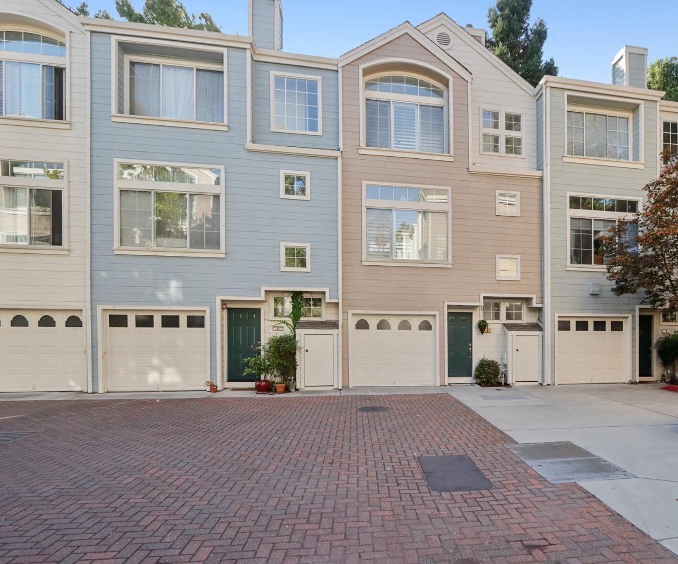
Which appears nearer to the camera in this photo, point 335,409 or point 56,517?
point 56,517

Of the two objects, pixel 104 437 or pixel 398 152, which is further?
pixel 398 152

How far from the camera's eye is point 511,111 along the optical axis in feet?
36.9

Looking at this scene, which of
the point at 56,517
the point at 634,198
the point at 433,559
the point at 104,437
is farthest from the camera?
the point at 634,198

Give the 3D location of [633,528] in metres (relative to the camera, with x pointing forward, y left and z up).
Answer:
(3.40, -2.92, -2.44)

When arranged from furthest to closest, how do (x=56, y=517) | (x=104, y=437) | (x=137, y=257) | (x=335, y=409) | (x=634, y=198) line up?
(x=634, y=198) → (x=137, y=257) → (x=335, y=409) → (x=104, y=437) → (x=56, y=517)

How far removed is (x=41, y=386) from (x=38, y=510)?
725cm

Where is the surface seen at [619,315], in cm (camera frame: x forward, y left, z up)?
(1088, -890, -105)

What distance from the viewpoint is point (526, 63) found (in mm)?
18969

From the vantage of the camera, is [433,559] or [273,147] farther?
[273,147]

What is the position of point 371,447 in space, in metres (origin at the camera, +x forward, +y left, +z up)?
(5.53, -0.53, -2.67)

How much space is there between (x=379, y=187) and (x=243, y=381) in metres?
7.00

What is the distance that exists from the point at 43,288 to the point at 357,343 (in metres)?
8.59

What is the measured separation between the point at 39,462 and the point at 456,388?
9.25m

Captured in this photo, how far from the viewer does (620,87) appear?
11.0 metres

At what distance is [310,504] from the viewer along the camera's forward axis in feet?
12.6

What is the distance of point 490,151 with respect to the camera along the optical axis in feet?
36.6

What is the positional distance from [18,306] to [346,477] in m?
9.78

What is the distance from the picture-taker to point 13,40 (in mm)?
9289

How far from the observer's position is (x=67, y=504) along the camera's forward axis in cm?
383

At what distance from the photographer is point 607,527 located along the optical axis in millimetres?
3426

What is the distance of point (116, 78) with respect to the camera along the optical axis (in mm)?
9203

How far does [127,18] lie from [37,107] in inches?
485
